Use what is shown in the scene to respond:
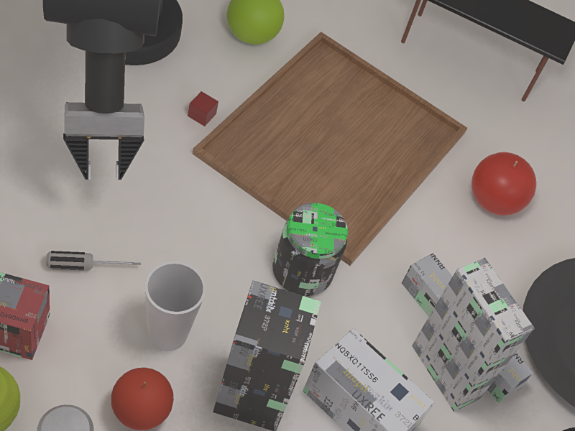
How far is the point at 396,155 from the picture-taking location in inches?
56.37

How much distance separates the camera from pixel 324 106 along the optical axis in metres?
1.459

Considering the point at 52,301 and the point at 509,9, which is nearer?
the point at 52,301

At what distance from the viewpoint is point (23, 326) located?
112.0 centimetres

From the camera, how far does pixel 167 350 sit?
121.1cm

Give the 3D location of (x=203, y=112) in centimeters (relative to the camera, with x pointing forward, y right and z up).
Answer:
(138.5, -11.0, 13.6)

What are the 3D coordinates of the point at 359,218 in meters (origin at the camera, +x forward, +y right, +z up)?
(1.362, 0.093, -0.003)

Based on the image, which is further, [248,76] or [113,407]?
[248,76]

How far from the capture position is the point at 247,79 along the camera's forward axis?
4.811ft

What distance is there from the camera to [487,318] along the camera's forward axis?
3.617 ft

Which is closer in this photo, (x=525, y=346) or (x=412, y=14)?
(x=525, y=346)

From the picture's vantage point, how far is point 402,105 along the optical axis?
4.871 ft

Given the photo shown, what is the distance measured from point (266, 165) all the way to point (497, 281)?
1.266 feet

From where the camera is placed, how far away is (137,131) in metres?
1.180

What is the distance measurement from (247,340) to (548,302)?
0.471 meters

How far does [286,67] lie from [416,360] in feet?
1.526

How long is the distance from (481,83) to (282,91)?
0.992 feet
